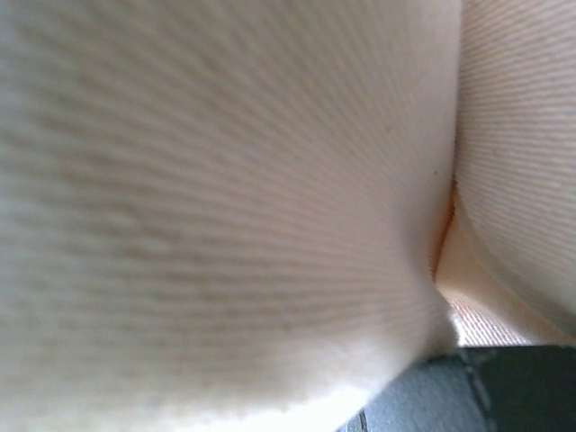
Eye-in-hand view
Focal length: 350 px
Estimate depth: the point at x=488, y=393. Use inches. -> 1.2
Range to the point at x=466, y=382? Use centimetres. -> 3.4
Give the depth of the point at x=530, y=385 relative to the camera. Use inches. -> 1.2
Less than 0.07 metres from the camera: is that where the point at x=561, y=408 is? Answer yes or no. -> yes
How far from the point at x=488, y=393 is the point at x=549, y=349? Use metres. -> 0.009
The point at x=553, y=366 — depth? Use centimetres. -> 3.3
